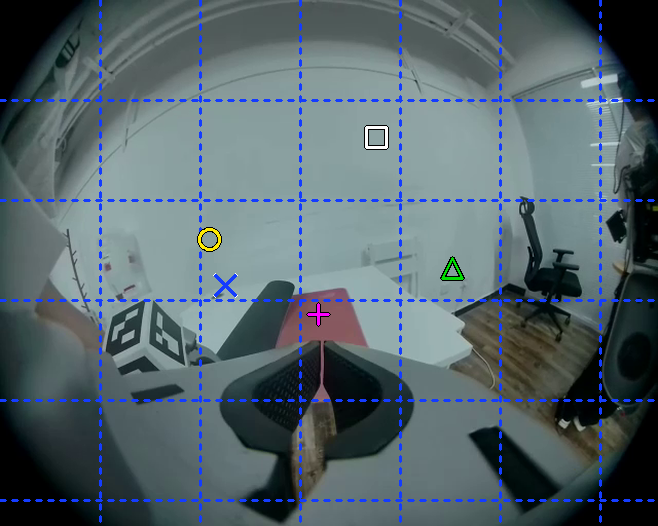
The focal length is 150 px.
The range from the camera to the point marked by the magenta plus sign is 16 inches.
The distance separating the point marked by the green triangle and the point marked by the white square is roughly 44 inches.
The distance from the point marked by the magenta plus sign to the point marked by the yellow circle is 33 inches.
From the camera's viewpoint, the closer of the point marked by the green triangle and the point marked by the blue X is the point marked by the blue X.
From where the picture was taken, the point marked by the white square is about 31 inches away.
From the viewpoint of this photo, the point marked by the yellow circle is 31 inches away.
